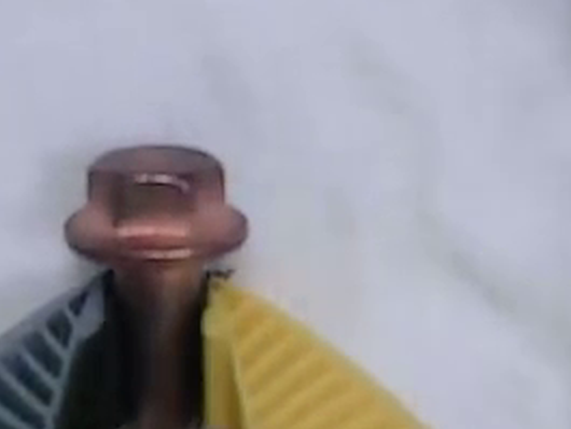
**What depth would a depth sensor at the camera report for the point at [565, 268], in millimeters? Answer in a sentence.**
The camera is 141mm from the point at [565, 268].

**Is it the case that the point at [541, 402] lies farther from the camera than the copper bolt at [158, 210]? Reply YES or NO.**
YES.

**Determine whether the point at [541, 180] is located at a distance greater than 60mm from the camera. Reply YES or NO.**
YES.

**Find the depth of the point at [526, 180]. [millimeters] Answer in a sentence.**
I'd say 138mm.

